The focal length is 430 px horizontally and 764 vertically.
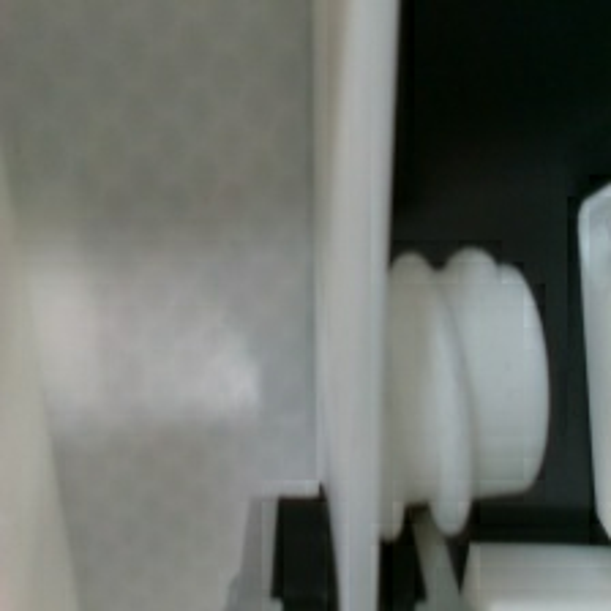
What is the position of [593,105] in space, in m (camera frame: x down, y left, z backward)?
(-0.023, -0.059, -0.090)

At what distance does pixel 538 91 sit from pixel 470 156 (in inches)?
0.60

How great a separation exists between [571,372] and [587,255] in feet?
0.06

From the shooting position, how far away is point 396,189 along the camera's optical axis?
0.09 metres

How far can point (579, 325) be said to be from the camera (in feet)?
0.33

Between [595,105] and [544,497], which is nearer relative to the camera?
[595,105]

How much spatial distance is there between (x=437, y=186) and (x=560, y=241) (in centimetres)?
3.0

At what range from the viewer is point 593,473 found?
112mm

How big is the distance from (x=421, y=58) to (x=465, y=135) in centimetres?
1.3

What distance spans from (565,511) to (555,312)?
3.5 cm

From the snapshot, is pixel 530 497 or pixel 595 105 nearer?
pixel 595 105

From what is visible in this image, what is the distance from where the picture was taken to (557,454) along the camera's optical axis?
0.11 metres

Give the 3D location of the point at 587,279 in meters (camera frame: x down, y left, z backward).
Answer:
(-0.003, -0.062, -0.096)

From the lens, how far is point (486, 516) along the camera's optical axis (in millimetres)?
113

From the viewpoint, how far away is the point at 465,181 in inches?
3.60

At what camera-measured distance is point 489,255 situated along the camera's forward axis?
9.6 cm

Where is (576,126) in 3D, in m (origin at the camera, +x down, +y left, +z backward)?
(-0.021, -0.056, -0.091)

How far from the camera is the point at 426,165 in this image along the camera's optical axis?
0.295ft

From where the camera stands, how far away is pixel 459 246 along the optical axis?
0.10 m

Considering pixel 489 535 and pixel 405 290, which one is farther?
pixel 489 535
